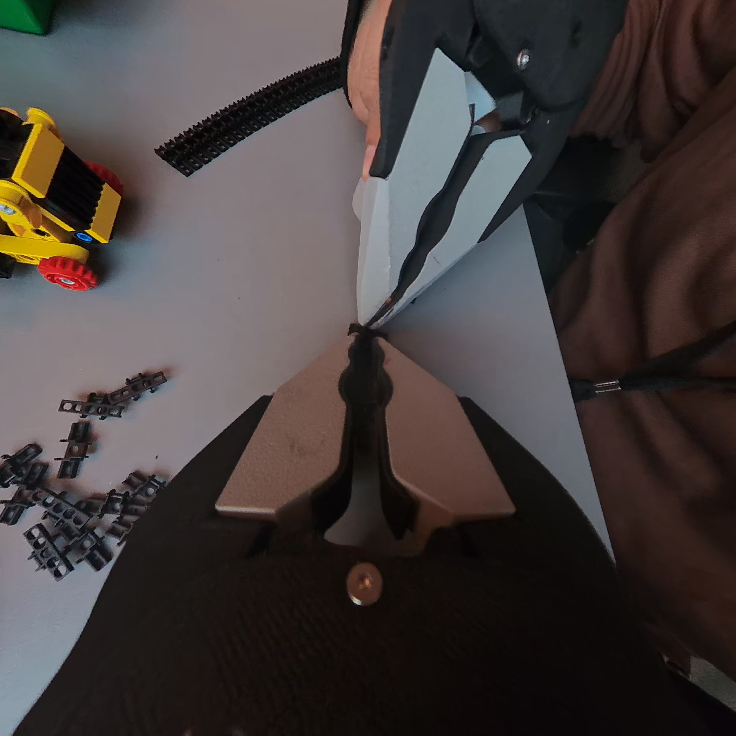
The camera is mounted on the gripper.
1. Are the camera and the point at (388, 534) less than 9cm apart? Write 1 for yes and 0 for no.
0
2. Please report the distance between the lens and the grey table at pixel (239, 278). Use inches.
6.1in.
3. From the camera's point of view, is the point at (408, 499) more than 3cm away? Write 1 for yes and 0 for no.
1
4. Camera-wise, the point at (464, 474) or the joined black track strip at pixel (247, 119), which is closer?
The point at (464, 474).
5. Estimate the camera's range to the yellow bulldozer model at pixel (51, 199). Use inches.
4.3in.
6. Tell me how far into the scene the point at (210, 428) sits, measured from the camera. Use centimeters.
13.4cm.
